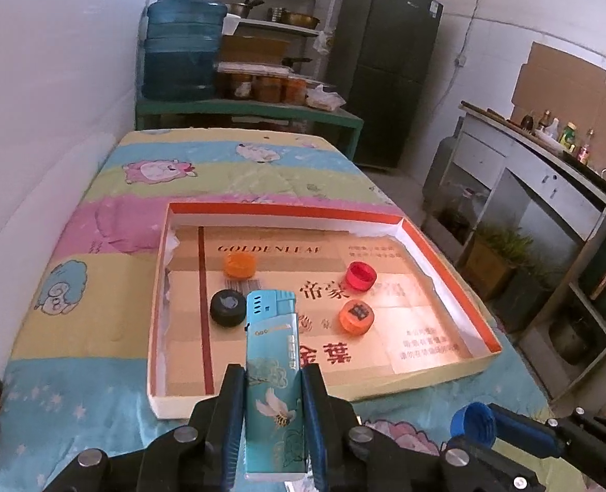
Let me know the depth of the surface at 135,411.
Maybe 16.3 cm.

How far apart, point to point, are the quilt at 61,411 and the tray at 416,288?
Roughly 35.2 cm.

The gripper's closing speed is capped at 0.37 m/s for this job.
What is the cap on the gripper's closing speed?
0.37 m/s

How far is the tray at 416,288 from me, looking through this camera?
It's 33.9 cm away.

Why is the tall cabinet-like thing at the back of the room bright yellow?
It isn't yellow; it's dark, nearly black.

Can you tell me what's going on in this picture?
A gripper holds a blue lighter in front of a shallow box with several bottle caps in it, on a table with a colorful cartoon-patterned cover in a kitchen-like room.

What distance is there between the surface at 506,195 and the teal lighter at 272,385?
I'd say 153.0 cm.

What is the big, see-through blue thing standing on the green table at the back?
It is a large water jug.

